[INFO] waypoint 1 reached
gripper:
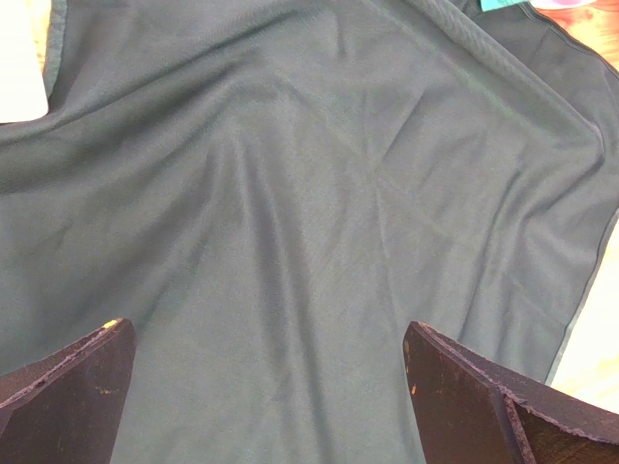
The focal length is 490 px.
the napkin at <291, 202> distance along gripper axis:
14.0 cm
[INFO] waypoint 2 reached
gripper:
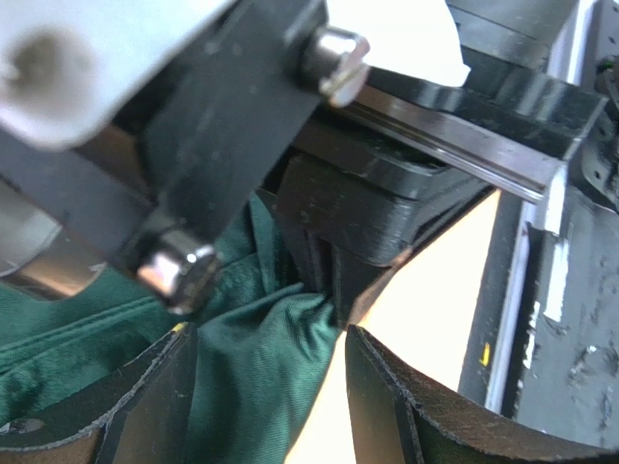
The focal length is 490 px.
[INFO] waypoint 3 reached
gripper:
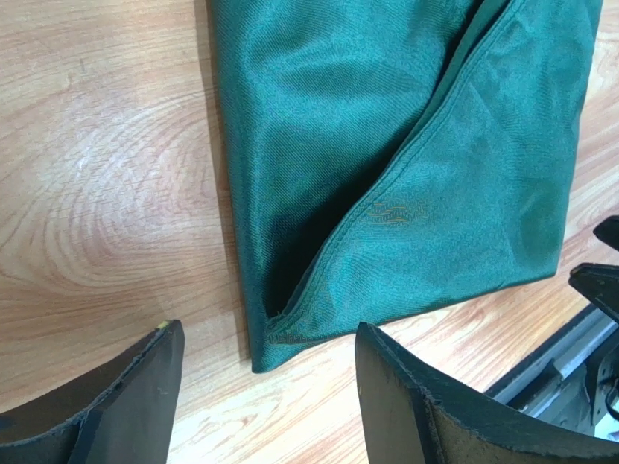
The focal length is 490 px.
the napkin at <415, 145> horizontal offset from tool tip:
right by 5.8 cm
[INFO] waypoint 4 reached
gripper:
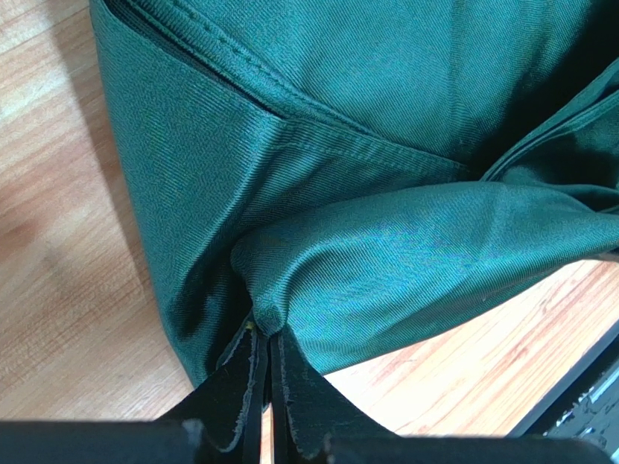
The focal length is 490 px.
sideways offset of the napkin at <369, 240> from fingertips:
right by 2.9 cm
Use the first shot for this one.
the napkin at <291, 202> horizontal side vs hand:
right
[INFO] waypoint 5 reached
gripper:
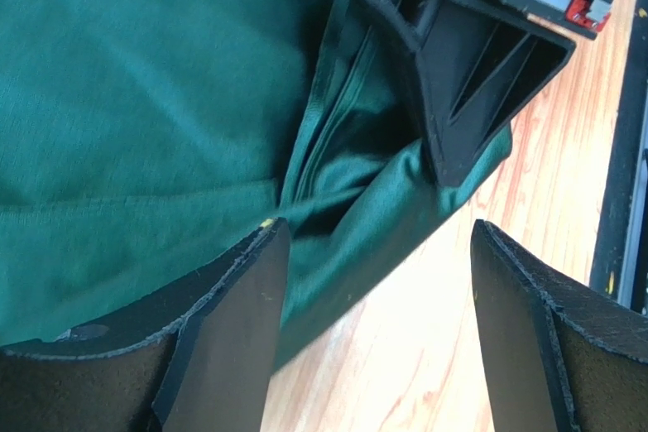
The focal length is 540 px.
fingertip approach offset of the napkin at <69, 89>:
7.1 cm
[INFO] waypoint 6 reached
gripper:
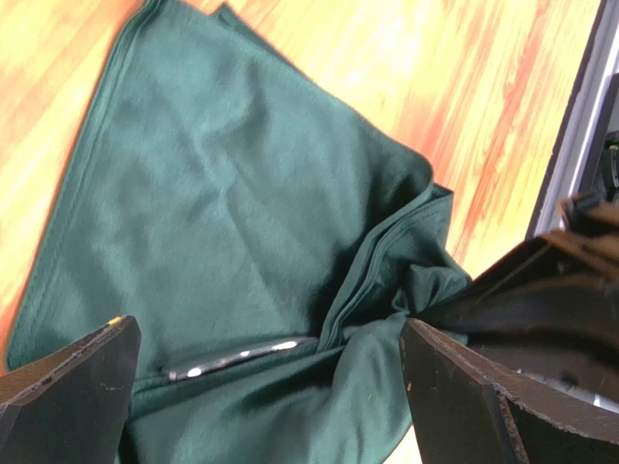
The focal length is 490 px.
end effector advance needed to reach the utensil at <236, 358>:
3.0 cm
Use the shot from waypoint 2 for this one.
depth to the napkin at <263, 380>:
16.6 cm
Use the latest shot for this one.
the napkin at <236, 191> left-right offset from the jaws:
left by 1.6 cm
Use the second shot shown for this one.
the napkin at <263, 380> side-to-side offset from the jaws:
left by 0.2 cm
